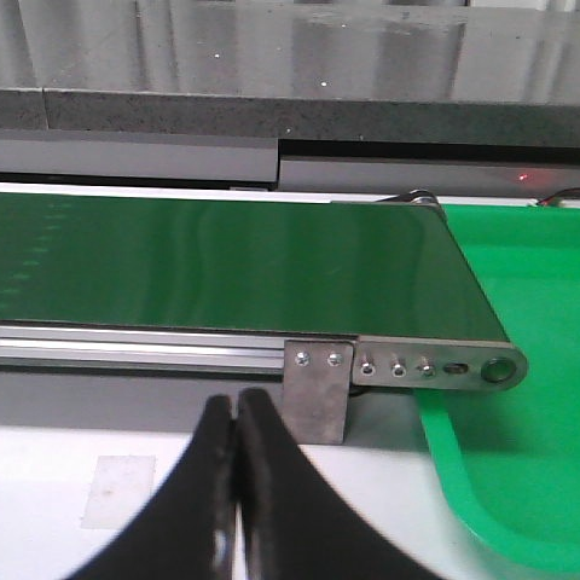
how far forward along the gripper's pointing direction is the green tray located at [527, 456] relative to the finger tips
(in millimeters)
Approximately 164 millimeters.
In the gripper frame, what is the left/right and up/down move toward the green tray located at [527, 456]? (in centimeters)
15.0 centimeters to the right and 12.8 centimeters down.
